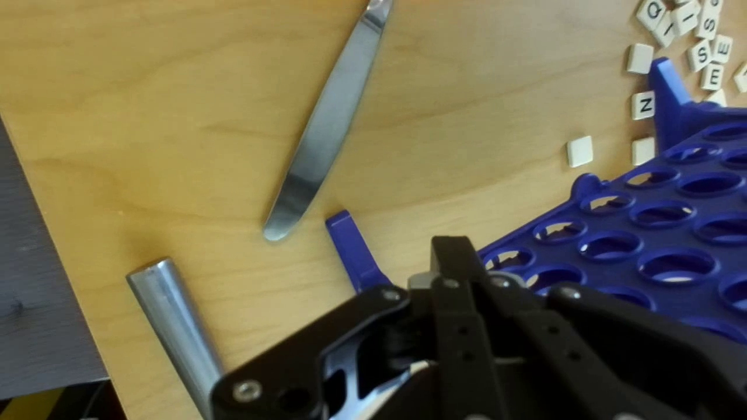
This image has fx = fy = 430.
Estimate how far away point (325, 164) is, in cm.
24.1
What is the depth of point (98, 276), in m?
0.221
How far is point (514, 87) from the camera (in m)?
0.282
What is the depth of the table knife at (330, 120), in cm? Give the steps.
Actual size ≈ 2.2 cm
Edge pixels: (312, 112), (348, 128)
Apparent size = √((348 - 312)² + (128 - 112)²) = 39 px
Depth = focal length × actual size / apparent size = 430 × 2.2 / 39 = 24.3 cm
